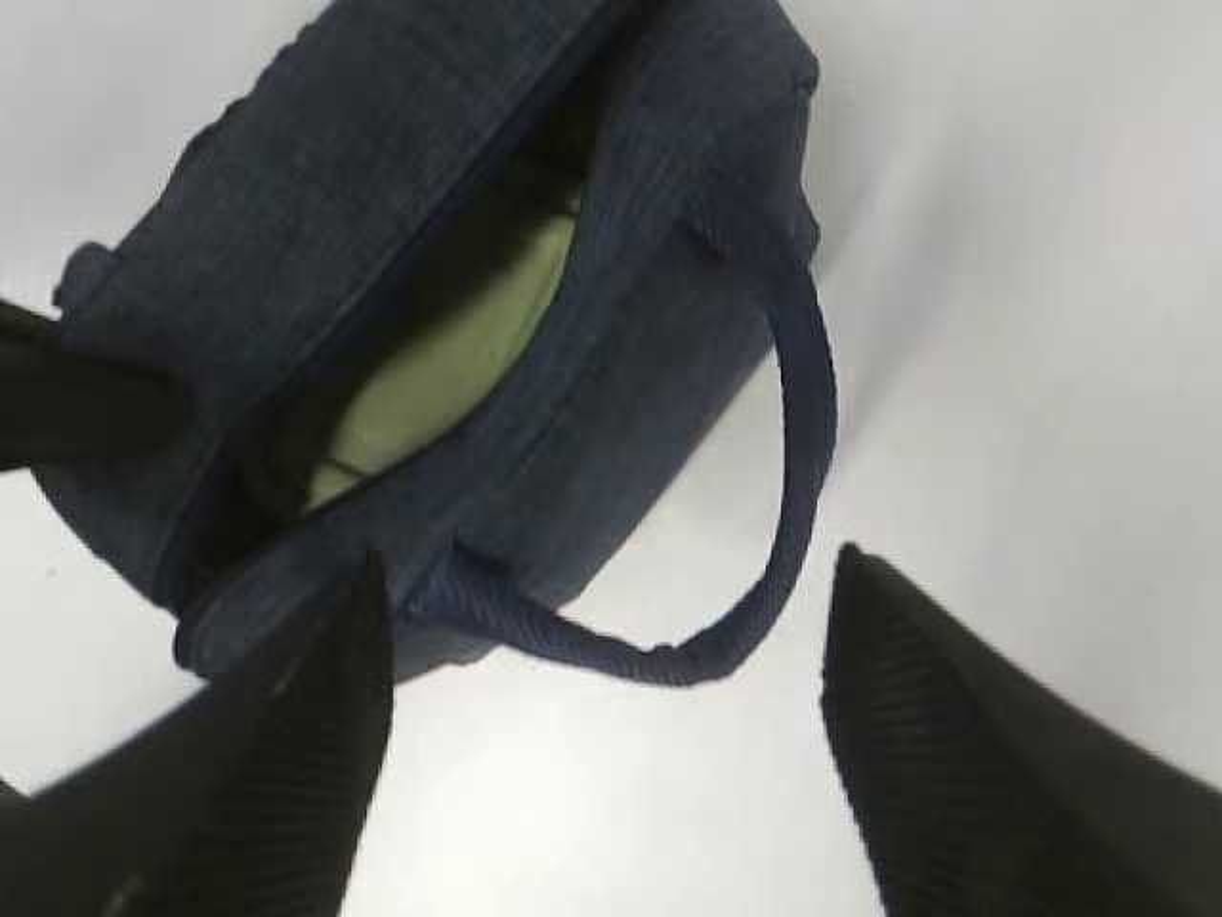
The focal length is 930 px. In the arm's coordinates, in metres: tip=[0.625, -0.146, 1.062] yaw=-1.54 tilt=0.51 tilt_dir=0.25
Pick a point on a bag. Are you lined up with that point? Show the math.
Bag: pixel (298, 224)
Spot straight below the gripper: (673, 527)
Error right in the picture: about -0.087 m
Error up in the picture: about 0.083 m
Picture right, in the arm's axes = (cos(yaw), sin(yaw)) = (cos(-1.54), sin(-1.54)) = (0.031, -1.000)
Picture up, in the arm's axes = (-sin(yaw), cos(yaw)) = (1.000, 0.031)
Move = error right * picture right + error up * picture up = -0.087 * (0.031, -1.000) + 0.083 * (1.000, 0.031) = (0.080, 0.090) m
New position = tip + move = (0.625, -0.146) + (0.080, 0.090) = (0.705, -0.056) m
Distance to move = sqrt(0.080^2 + 0.090^2) = 0.120 m
Lined up (within 0.02 m)? 0.120 >= 0.02, so no
